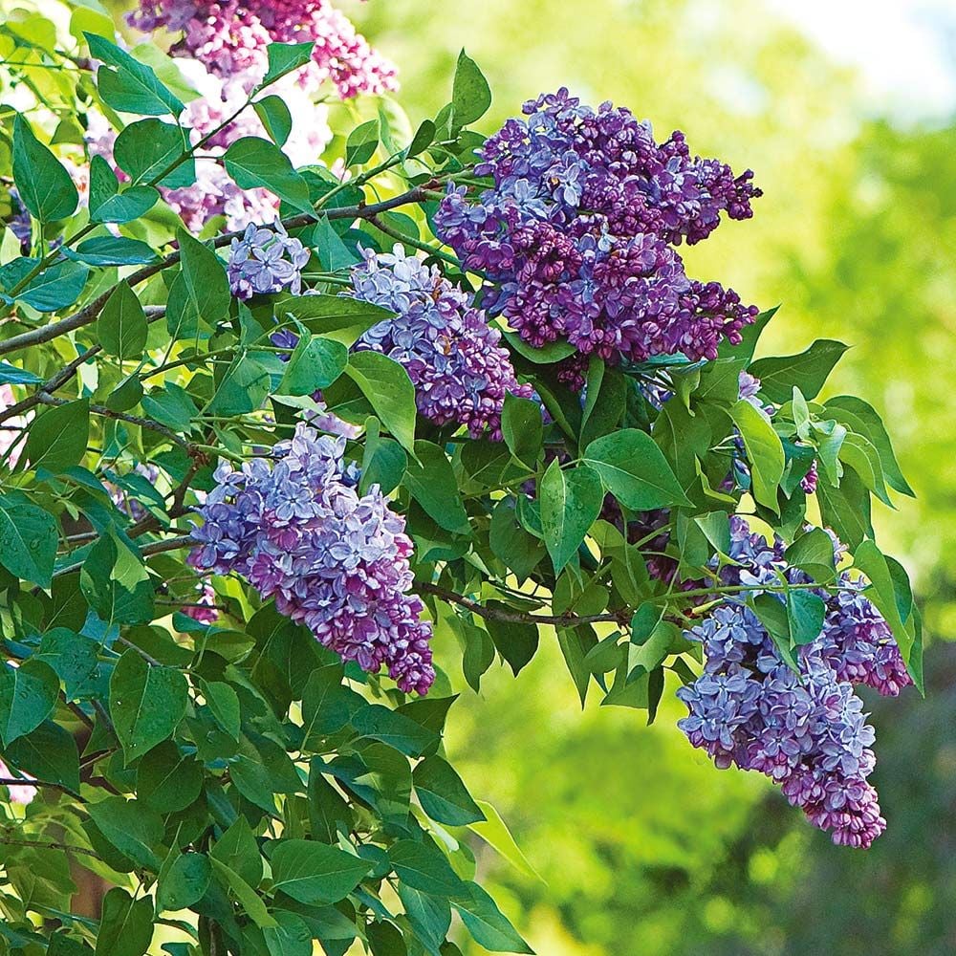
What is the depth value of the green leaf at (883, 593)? 100 cm
